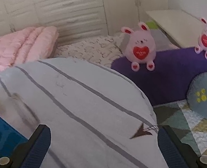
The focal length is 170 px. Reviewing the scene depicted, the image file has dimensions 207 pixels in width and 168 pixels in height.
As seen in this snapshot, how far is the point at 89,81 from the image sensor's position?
32.8 cm

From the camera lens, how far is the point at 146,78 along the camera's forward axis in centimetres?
58.3

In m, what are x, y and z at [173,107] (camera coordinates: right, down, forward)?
(0.290, 0.097, 0.636)

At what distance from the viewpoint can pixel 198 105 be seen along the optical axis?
54.9 cm

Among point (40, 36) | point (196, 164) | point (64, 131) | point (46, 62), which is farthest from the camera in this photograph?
point (40, 36)

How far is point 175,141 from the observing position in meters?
0.089

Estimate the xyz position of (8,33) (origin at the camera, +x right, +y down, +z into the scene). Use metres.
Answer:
(-1.234, -0.663, 1.824)

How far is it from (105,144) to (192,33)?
3.468 ft

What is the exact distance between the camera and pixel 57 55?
141.4cm

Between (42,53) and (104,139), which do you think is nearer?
(104,139)

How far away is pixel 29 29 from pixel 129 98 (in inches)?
57.05

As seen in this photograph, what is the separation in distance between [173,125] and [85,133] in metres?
0.466

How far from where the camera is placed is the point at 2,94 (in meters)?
0.344

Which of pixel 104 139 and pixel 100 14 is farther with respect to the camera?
pixel 100 14

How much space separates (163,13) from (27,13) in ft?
5.025

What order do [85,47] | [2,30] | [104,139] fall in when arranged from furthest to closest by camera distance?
1. [2,30]
2. [85,47]
3. [104,139]

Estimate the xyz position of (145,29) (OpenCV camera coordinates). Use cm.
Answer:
(14.4, -18.7, 52.9)

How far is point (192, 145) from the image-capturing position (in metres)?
0.498

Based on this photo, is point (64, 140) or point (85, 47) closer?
point (64, 140)

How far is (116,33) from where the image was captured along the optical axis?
194.5 cm

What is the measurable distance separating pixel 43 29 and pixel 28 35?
211 mm

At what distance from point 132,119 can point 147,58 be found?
0.369 meters

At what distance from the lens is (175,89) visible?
612mm
